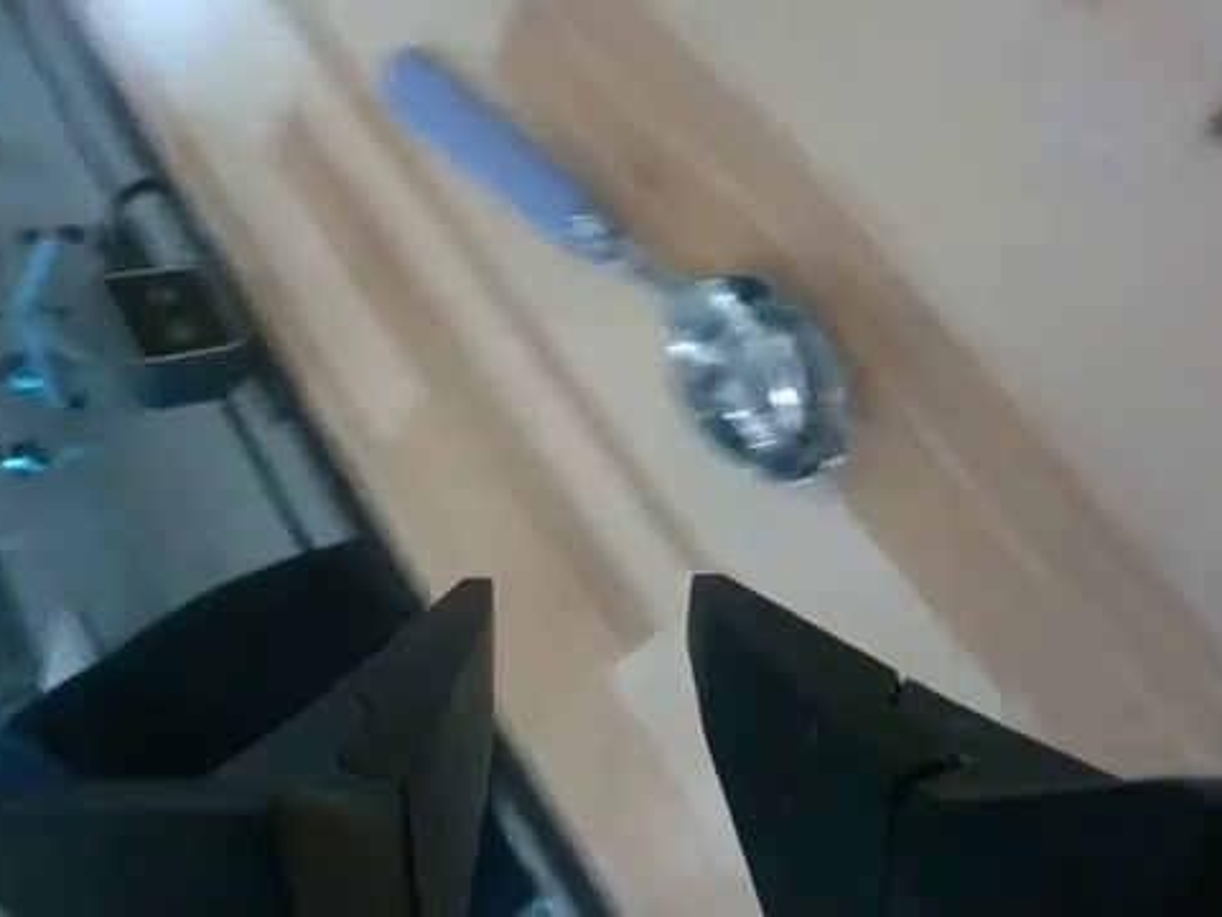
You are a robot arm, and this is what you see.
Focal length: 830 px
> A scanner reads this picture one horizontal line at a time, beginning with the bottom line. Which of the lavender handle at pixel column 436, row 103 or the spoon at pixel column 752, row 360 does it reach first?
The spoon.
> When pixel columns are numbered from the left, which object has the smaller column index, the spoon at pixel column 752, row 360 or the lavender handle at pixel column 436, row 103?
The lavender handle.
